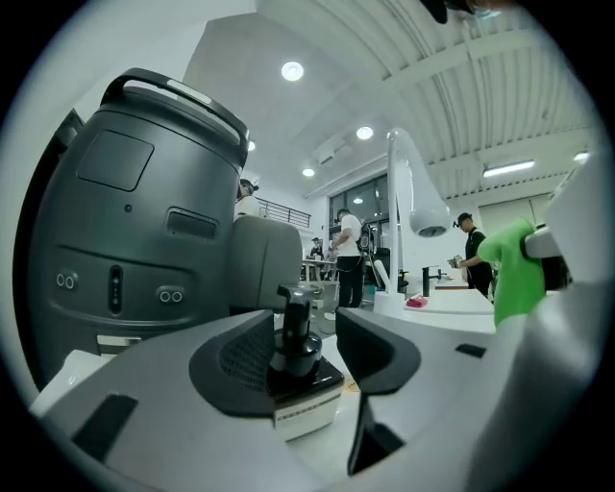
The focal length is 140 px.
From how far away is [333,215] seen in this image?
6.581 meters

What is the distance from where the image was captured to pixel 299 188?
6825mm

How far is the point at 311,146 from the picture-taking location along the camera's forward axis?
460.0 centimetres

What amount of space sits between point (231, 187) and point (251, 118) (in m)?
4.968

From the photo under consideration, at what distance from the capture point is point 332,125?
372.4 cm

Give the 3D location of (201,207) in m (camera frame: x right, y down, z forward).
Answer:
(-0.248, -0.084, 0.297)

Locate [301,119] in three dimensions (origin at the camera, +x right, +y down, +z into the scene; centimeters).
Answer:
(-12.3, -371.3, 360.9)

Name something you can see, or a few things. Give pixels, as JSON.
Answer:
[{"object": "small dark soap dispenser", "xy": [296, 336]}]

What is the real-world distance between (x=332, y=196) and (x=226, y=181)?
6851 mm

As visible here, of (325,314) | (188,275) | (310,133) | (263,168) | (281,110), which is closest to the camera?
(188,275)

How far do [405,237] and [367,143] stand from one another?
11.069 feet

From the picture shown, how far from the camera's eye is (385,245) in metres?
4.826

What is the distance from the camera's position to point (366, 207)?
542.3cm

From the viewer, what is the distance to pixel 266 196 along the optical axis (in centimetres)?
585.2

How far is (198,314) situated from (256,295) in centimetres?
33.3

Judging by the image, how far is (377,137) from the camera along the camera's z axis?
3867mm

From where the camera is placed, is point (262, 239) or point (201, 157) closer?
point (201, 157)

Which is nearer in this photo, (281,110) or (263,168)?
(281,110)
